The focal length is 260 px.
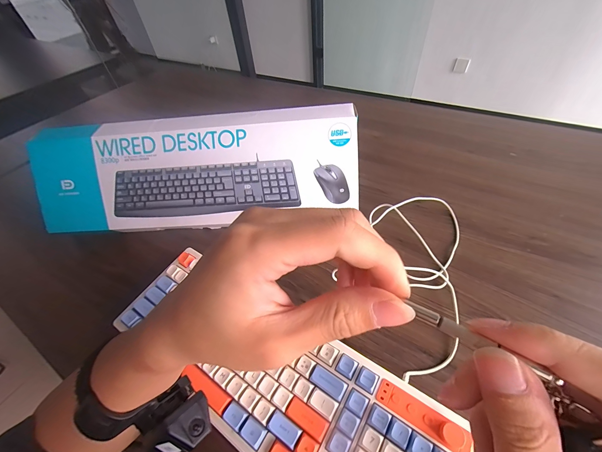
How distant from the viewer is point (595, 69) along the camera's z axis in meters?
1.546

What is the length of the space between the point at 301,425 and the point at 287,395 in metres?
0.028

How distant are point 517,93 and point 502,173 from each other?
1.891 m

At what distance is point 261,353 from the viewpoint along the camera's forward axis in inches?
4.18

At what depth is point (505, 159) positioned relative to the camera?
1.733 ft

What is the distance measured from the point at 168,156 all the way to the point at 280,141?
0.179m

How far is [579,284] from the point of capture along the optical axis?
0.347m

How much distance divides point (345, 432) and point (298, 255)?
234mm

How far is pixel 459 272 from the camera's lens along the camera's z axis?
0.370 m

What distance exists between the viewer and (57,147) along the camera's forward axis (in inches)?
16.11

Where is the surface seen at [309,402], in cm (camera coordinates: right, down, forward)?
(0.8, 17.8, 26.2)

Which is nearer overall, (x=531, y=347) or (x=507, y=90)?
(x=531, y=347)

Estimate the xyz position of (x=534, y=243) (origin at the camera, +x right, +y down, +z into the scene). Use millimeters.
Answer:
(353, 27, 391)

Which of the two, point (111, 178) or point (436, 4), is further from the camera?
point (436, 4)

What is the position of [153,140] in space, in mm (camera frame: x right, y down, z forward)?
(-229, -134, 403)

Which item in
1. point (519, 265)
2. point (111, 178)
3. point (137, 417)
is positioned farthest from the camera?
point (111, 178)

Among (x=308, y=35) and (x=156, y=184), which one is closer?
(x=156, y=184)

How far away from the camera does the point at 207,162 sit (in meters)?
0.403

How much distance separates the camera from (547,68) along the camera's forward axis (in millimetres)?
1658

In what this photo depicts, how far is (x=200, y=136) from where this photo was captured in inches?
15.68

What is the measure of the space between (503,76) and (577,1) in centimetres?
43.4

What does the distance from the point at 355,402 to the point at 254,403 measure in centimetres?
10.2

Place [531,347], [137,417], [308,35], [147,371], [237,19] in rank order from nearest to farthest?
[531,347]
[147,371]
[137,417]
[237,19]
[308,35]
